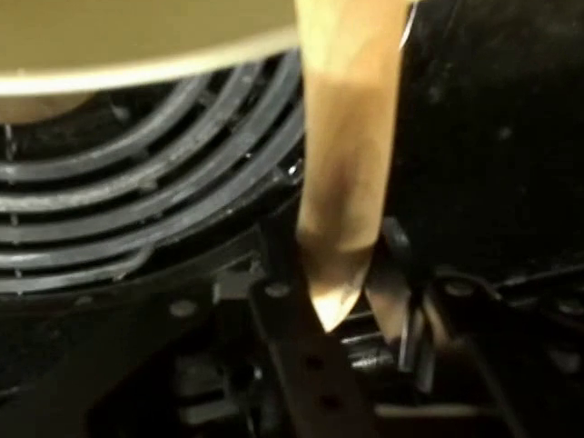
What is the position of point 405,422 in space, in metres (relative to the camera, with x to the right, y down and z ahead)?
(0.016, 0.028, 0.097)

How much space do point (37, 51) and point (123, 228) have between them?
104 mm

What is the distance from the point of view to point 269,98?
18.5 centimetres

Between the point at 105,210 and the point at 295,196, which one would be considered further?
the point at 295,196

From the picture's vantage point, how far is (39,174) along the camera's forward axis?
0.18m

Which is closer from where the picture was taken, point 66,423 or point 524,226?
point 66,423

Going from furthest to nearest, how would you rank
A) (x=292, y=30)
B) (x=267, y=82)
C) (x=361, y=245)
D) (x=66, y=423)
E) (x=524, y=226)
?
(x=524, y=226) > (x=267, y=82) > (x=361, y=245) > (x=292, y=30) > (x=66, y=423)

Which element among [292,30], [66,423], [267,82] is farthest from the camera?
[267,82]

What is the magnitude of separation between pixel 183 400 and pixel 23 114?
92 mm

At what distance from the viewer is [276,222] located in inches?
6.45

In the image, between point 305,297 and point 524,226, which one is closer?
point 305,297

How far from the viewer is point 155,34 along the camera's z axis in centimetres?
11.1

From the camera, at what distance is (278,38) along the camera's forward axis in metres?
0.11

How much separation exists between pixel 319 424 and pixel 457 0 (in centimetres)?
14.6

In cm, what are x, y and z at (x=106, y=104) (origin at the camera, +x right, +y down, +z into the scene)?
(-4.9, -3.0, 17.2)

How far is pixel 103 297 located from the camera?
0.753ft

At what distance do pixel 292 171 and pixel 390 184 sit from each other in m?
0.04

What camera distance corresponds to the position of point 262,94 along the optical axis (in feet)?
0.60

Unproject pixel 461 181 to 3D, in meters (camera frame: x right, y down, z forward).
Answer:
(0.059, -0.014, 0.244)

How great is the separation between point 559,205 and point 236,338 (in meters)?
0.18

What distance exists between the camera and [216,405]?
123mm

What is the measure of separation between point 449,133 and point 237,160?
73 mm

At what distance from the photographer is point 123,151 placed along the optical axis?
7.15 inches
